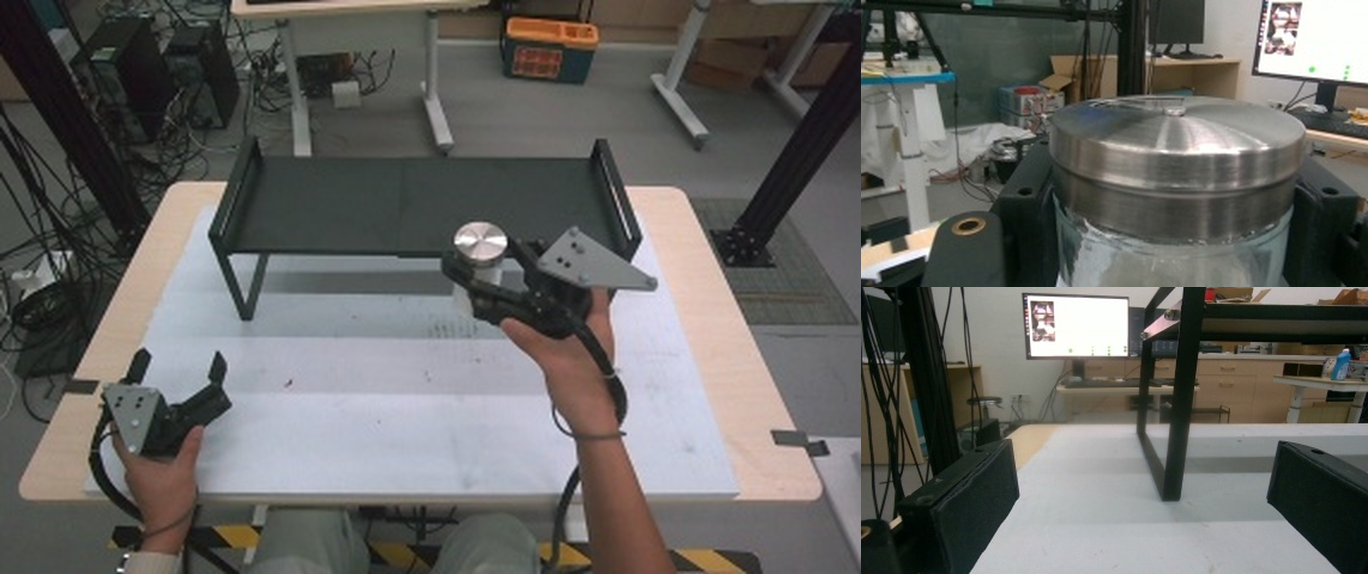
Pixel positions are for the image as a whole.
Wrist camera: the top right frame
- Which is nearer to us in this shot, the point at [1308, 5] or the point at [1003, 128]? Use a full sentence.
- The point at [1308, 5] and the point at [1003, 128] differ in depth, and the closer of them is the point at [1308, 5].
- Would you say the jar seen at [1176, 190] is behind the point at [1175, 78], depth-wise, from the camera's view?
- Nope
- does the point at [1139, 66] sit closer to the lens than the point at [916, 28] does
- Yep
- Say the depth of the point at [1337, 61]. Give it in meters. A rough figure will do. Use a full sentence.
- In this image, the depth of the point at [1337, 61] is roughly 1.5 metres.
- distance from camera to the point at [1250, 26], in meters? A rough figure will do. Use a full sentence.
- In this image, the depth of the point at [1250, 26] is roughly 3.3 metres.
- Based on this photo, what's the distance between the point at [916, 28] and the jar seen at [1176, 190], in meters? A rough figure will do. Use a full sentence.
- In the real scene, the point at [916, 28] and the jar seen at [1176, 190] are separated by 2.0 metres, point to point.
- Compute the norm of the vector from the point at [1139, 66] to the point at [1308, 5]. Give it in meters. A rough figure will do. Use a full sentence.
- The distance of the point at [1139, 66] from the point at [1308, 5] is about 0.8 metres.
